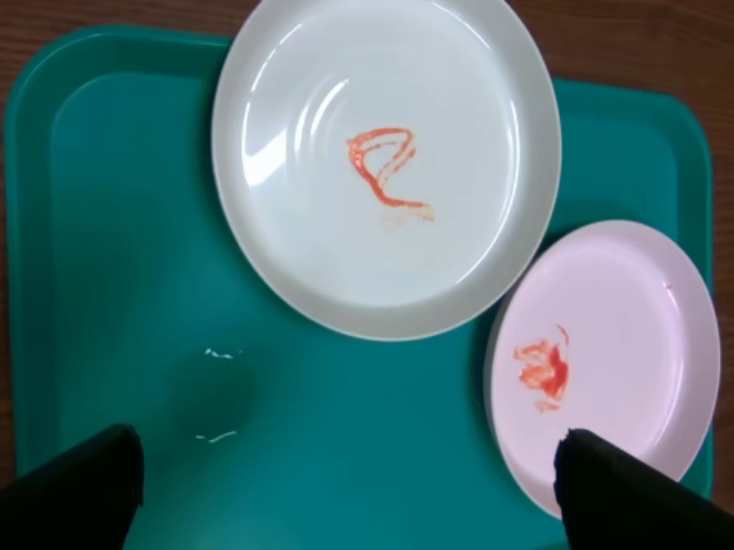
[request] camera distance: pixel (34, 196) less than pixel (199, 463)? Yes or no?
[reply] Yes.
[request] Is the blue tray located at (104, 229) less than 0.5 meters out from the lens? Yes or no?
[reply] Yes.
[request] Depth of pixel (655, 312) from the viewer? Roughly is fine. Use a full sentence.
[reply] From the lens, pixel (655, 312) is about 0.34 meters away.
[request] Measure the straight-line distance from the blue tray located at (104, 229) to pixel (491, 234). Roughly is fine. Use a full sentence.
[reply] Pixel (491, 234) lies at a distance from the blue tray located at (104, 229) of about 0.20 meters.
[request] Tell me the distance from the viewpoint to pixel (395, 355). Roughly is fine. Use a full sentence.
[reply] The estimated depth of pixel (395, 355) from the camera is 0.27 meters.
